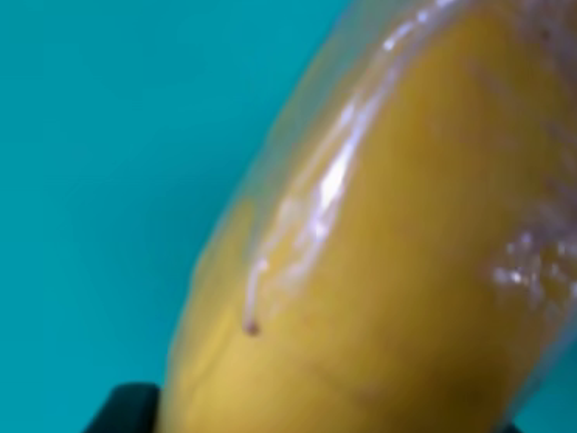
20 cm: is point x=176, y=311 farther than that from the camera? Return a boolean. true
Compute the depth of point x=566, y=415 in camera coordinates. It's roughly 31.8 cm from the lens.
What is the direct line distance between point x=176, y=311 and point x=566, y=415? I get 13.4 cm.
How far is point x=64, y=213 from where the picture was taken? The camera is 27.2 cm from point x=64, y=213.
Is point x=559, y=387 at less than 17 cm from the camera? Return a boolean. false
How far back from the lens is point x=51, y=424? Depth: 28.3 cm.
